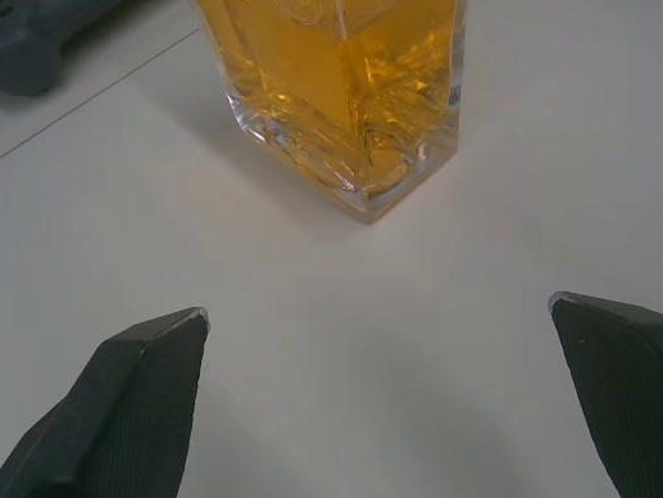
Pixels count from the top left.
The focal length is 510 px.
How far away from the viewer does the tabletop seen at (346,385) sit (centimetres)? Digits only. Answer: 15.7
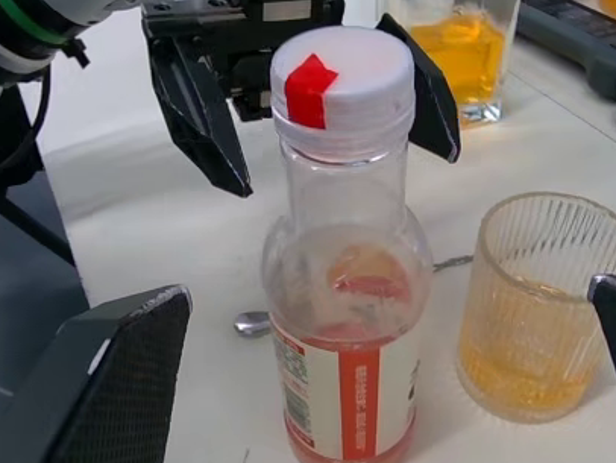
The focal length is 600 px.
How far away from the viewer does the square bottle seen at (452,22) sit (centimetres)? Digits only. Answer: 41.4
